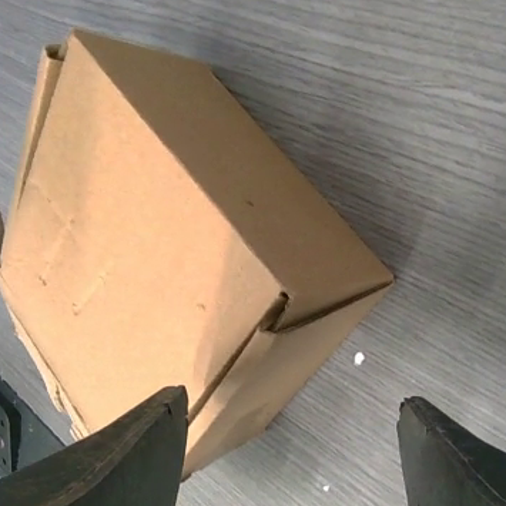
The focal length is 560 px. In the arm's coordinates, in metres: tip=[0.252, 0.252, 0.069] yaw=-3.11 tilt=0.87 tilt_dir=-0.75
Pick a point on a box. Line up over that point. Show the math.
Box: pixel (157, 250)
Going straight down, the gripper lands at: (396, 351)
Gap right in the picture ≈ -0.044 m
Gap up in the picture ≈ 0.036 m
Picture right, in the arm's axes = (cos(yaw), sin(yaw)) = (cos(-3.11), sin(-3.11)) = (-1.000, -0.032)
Picture up, in the arm's axes = (-sin(yaw), cos(yaw)) = (0.032, -1.000)
Move = gap right × picture right + gap up × picture up = -0.044 × (-1.000, -0.032) + 0.036 × (0.032, -1.000) = (0.045, -0.035) m
Target = tip + move = (0.252, 0.252) + (0.045, -0.035) = (0.297, 0.217) m
Distance to move = √(0.045² + (-0.035)²) = 0.057 m
Lined up before the move (within 0.02 m)? 0.057 ≥ 0.02, so no
